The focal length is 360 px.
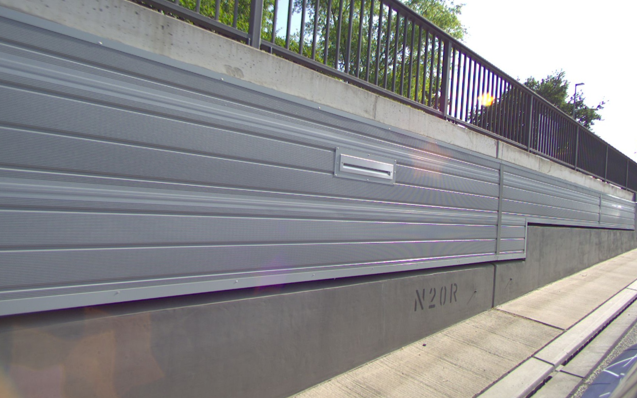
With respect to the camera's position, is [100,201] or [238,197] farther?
[238,197]

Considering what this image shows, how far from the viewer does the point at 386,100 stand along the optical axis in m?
3.19

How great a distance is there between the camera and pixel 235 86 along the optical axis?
2.21 m

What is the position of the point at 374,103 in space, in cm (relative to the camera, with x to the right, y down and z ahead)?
(48, -80, 309)

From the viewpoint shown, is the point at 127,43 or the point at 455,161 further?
the point at 455,161

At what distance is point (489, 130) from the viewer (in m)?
4.76

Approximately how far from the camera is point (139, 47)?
6.08ft

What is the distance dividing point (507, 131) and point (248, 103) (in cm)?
428

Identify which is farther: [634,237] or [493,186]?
[634,237]

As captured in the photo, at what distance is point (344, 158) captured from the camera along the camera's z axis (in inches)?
110

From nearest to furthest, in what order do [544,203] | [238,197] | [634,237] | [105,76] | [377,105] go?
[105,76] < [238,197] < [377,105] < [544,203] < [634,237]

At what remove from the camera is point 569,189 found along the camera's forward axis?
249 inches

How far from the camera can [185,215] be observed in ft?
6.71

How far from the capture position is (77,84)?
1707 mm

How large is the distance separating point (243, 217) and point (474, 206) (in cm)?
294

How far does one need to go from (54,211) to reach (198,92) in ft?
2.99

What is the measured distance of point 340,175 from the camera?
9.30 feet

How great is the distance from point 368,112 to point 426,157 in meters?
0.85

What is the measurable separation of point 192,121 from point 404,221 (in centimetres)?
207

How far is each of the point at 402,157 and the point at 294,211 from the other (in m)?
1.28

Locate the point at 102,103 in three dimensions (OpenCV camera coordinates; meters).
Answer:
(-1.06, -0.45, 1.78)

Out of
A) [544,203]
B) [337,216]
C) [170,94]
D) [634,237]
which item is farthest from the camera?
[634,237]

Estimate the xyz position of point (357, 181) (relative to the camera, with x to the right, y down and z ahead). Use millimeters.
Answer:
(321, -141, 2927)
